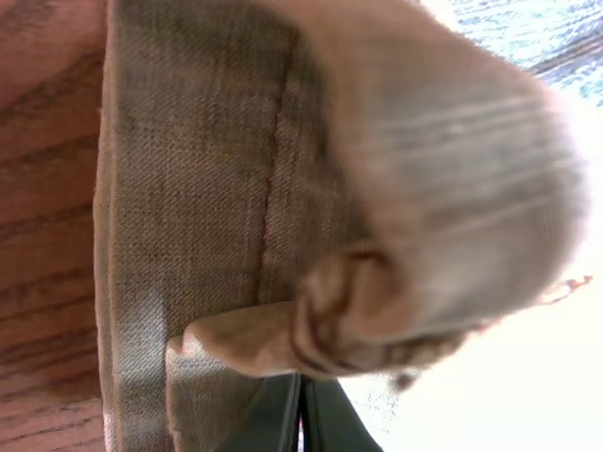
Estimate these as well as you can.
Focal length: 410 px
- Camera distance of the spot at (x=89, y=252)?
- 8.1 cm
- what depth is the spot at (x=423, y=171) at
- 8.1 cm
- Can you tell how far the spot at (x=403, y=402) is from the camera?
- 11.2 cm
- What is the distance between the camera and the spot at (x=362, y=322)?
- 8.4 cm
- How far is it from the spot at (x=412, y=258) over to the spot at (x=205, y=392)?
- 5.4 cm
- Would you say the spot at (x=152, y=247) lies more than 4.2 cm from where the camera is? Return a boolean.
- true
- does the camera sit more than 4 cm from the spot at (x=205, y=392)
Return a boolean.
- true
